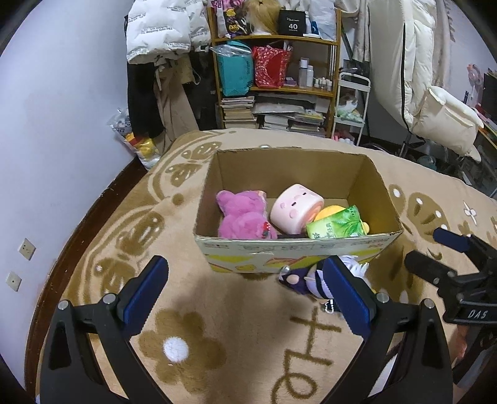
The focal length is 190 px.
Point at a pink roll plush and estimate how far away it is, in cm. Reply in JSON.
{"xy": [295, 207], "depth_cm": 26.3}
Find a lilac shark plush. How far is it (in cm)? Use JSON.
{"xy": [311, 278], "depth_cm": 18.9}
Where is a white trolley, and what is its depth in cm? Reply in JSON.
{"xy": [353, 103], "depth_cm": 89.7}
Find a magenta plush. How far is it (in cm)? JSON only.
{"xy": [242, 214], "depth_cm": 22.3}
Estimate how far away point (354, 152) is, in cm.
47.4
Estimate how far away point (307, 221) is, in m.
0.265
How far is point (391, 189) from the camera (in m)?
0.356
